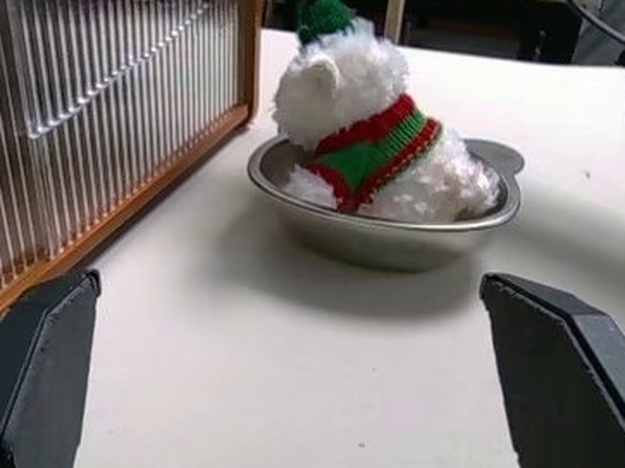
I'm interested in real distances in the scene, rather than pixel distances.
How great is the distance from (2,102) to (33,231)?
0.213 ft

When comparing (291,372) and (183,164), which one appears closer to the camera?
(291,372)

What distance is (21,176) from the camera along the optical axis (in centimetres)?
29.4

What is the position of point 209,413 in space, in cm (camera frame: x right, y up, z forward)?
(-4.2, -7.4, 27.4)

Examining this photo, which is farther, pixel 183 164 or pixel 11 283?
pixel 183 164

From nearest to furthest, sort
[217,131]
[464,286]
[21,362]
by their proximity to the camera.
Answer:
[21,362] < [464,286] < [217,131]

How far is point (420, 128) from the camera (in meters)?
0.374

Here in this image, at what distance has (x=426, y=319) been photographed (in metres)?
0.338

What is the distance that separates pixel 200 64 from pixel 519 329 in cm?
37.3

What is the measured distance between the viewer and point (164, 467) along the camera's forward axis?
0.248 metres

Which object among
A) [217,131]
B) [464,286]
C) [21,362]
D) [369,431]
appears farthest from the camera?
[217,131]

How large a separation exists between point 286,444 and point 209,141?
26.9 centimetres

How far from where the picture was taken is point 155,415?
27.0 centimetres

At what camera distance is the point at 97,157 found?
0.350 m

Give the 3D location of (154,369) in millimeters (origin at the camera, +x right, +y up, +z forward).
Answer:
(-70, -60, 292)

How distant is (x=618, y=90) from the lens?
2.155ft

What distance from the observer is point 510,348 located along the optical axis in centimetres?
10.6

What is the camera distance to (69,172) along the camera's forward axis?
1.078 feet

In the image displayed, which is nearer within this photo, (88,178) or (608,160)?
(88,178)

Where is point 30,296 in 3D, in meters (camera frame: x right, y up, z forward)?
(-0.039, -0.009, 0.091)

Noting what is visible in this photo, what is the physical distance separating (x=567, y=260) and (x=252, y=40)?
265mm

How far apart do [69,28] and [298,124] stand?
13.4 centimetres

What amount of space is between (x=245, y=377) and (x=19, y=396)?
0.229m
